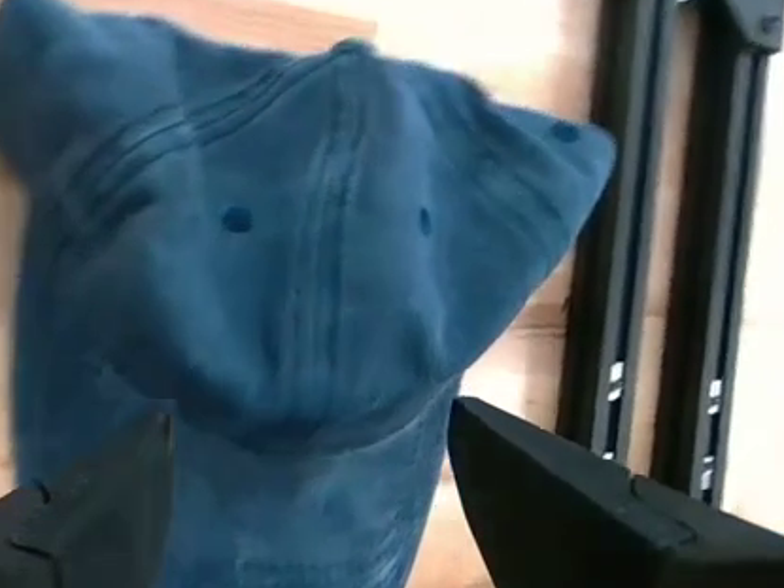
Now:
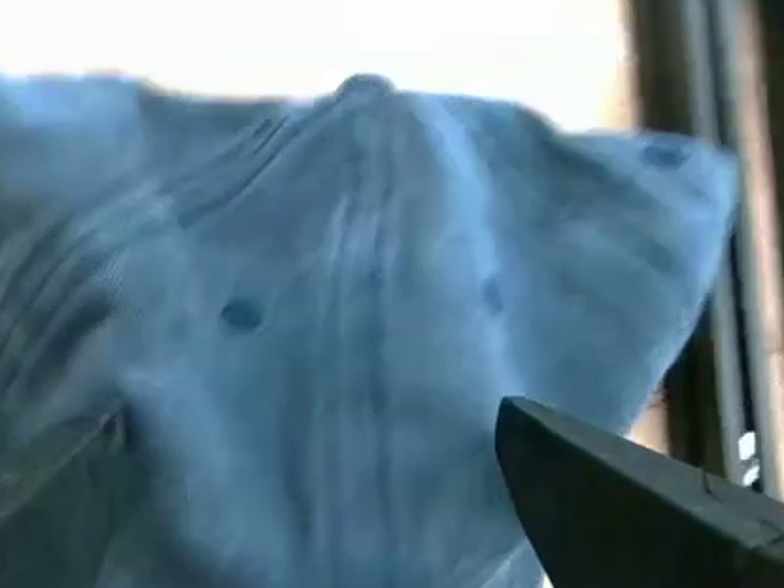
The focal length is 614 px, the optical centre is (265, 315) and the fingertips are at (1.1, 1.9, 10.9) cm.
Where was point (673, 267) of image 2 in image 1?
[557, 213]
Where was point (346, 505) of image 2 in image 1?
[305, 351]
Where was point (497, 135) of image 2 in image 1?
[443, 102]
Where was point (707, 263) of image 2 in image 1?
[582, 213]
